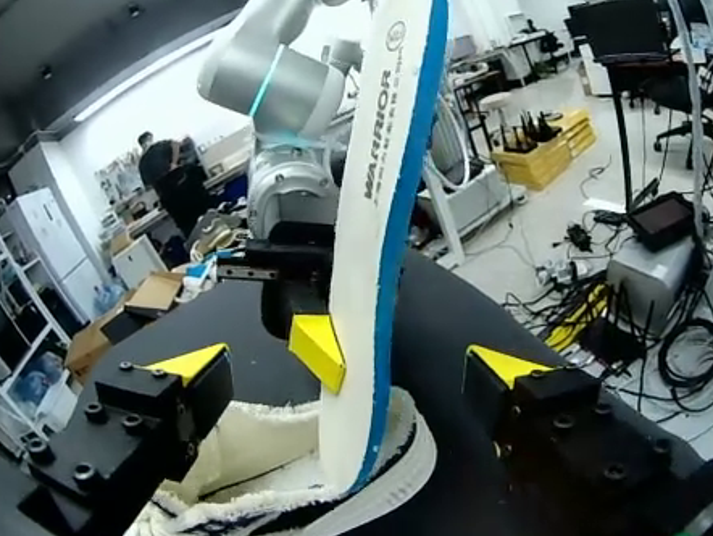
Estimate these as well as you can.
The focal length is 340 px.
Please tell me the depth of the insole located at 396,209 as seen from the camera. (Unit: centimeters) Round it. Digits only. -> 10
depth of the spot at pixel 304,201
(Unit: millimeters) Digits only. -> 282
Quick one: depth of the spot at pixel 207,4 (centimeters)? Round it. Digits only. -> 304
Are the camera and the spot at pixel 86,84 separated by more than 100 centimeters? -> yes
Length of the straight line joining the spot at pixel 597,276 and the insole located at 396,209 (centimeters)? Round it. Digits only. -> 140
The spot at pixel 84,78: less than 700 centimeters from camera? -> yes
